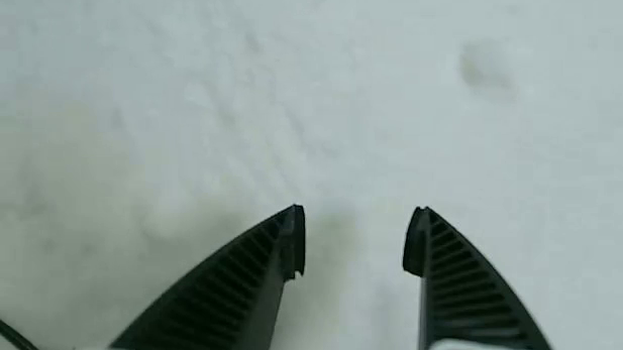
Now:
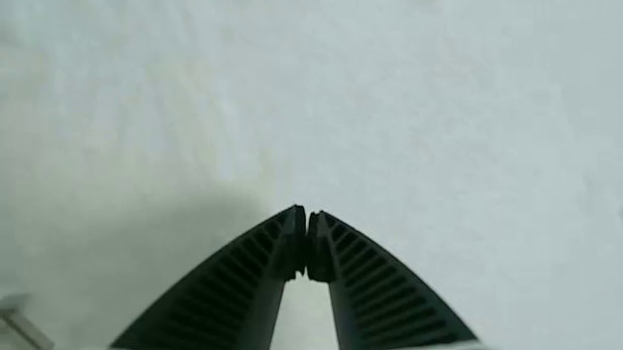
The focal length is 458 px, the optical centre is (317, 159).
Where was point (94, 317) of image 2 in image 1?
out of view
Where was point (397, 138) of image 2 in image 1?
[508, 229]
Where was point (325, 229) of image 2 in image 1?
on the gripper
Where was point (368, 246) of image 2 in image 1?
on the gripper
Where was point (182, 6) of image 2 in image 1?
[278, 159]
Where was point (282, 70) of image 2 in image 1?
[377, 191]
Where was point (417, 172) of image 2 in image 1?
[539, 260]
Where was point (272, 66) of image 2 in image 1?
[366, 189]
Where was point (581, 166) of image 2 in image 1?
out of view
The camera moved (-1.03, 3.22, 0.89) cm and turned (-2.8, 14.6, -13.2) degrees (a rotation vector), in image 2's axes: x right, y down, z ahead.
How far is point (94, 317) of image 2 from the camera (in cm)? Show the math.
In image 1: out of view, so can't triangulate
Estimated depth ~ 13.6 cm
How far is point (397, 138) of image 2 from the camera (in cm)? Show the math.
In image 1: (508, 229)
Lens distortion: small
Corrected for the turn = (508, 229) rotated by (2.8, -14.6, 13.2) degrees = (365, 228)
Disparity in y = 228 - 138 = 90 px
Pixels from centre = 228 - 159 = 69 px
Depth = (focal length * move down - pixels from centre * move ahead) / disparity = (458 * 3.22 - 69 * 0.89) / 90 = (1474.76 - 61.41) / 90 = 1413.35 / 90 = 15.7 cm
